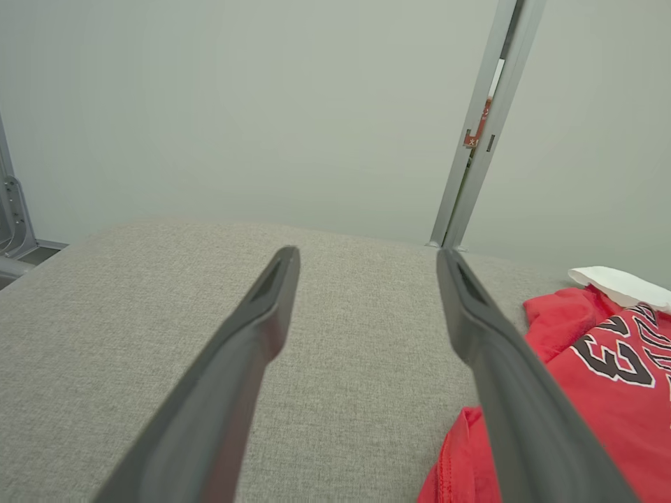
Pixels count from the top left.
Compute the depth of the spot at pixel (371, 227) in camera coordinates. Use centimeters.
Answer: 78.5
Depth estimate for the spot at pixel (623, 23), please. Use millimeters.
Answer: 555
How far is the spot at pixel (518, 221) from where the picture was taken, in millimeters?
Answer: 750
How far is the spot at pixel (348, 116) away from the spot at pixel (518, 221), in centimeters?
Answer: 44.8
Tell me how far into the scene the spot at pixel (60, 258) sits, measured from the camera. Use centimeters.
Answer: 37.1
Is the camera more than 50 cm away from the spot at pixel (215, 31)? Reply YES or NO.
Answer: YES
